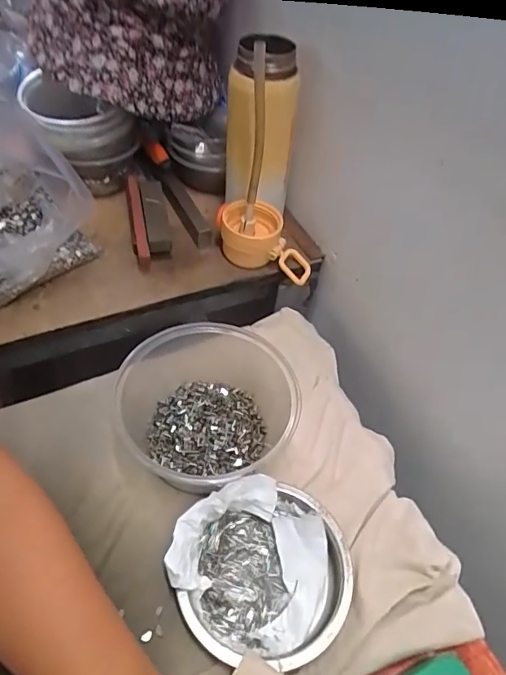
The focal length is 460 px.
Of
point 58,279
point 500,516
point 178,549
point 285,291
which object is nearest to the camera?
point 178,549

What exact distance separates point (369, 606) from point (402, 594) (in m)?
0.028

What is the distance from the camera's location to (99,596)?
0.259 m

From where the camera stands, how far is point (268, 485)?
36.4cm

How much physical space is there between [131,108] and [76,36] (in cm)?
8.4

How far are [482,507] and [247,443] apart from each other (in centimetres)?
23.3

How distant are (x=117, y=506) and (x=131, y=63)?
427 millimetres

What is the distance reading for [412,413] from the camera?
504mm

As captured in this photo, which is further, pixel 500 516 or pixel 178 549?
pixel 500 516

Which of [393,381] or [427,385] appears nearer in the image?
[427,385]

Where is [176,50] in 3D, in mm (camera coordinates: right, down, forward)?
(-83, -312, 504)

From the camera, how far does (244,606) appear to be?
1.095ft

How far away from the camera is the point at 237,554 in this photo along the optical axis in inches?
14.10

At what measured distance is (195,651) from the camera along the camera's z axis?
307 millimetres

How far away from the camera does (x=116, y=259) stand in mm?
509

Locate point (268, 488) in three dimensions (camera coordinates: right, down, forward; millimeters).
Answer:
(12, 119, 364)

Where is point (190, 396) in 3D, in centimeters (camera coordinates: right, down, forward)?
(-5.7, 5.4, 42.2)

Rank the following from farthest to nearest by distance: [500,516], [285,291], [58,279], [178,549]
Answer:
[285,291], [58,279], [500,516], [178,549]

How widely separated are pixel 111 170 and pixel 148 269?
0.150m

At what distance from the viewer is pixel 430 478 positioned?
0.491 metres

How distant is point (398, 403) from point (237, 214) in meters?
0.280

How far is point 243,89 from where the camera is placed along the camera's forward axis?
1.333 feet

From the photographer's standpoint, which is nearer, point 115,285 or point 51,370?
point 115,285
